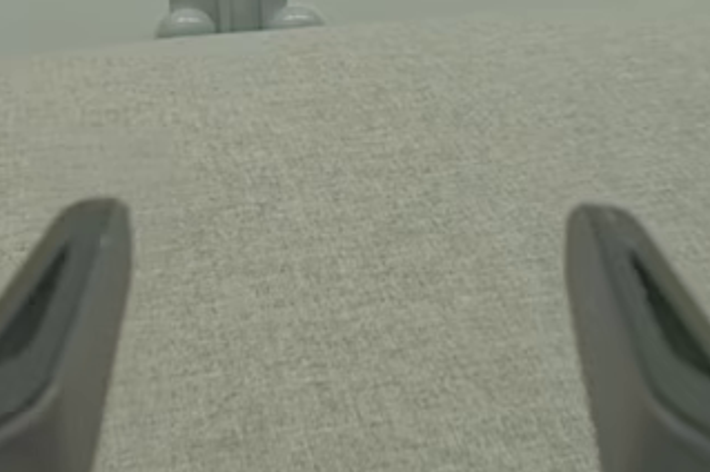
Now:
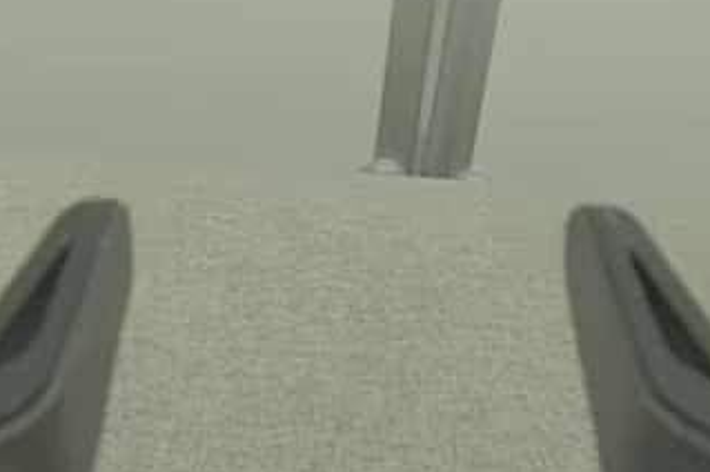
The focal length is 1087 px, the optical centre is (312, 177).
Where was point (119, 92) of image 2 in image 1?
out of view
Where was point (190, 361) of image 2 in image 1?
out of view
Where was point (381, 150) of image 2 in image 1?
out of view
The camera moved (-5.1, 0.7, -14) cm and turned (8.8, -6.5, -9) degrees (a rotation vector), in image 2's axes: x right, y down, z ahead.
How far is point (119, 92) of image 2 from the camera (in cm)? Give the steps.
In image 1: out of view, so can't triangulate
Estimated depth ≈ 83.8 cm
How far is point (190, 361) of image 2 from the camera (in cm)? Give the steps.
In image 1: out of view, so can't triangulate
Estimated depth ≈ 36.1 cm
